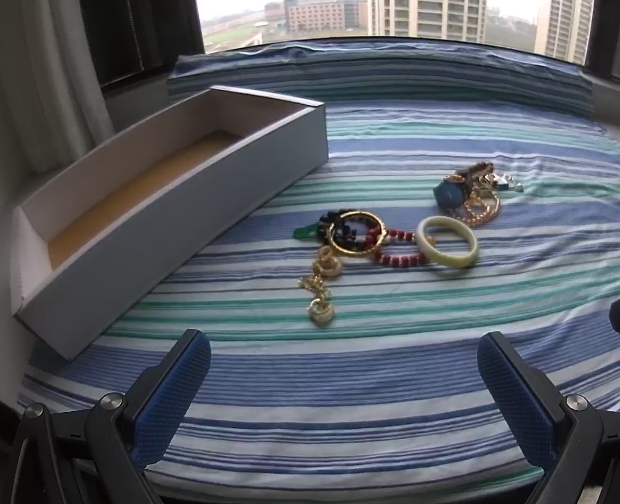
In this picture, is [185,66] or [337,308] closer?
[337,308]

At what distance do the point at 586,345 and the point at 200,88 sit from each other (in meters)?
0.89

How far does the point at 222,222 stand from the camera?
1.302ft

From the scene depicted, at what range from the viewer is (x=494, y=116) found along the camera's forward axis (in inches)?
23.26

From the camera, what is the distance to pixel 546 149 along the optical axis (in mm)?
482

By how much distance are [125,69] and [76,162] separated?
555 millimetres

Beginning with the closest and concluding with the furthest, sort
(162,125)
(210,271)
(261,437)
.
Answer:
(261,437) < (210,271) < (162,125)

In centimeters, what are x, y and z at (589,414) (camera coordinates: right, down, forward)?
(6.8, 4.2, 4.9)

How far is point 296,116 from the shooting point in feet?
1.35

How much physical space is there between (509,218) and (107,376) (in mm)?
526

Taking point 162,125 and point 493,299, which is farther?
point 162,125

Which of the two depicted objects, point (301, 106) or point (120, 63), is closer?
point (301, 106)

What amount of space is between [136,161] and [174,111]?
12.2 centimetres

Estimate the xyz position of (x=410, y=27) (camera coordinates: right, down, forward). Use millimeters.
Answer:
(270, -636, 710)

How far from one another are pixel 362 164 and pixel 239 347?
1.103ft

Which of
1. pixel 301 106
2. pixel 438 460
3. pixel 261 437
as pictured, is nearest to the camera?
pixel 438 460

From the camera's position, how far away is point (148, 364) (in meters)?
0.28

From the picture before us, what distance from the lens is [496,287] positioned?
0.979ft

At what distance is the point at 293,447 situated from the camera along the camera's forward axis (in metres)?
0.22

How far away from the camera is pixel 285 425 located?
9.23 inches

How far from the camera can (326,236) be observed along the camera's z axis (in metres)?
0.37

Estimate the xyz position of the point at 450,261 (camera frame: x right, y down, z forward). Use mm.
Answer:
(148, 11, 316)

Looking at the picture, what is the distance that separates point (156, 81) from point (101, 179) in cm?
39.4
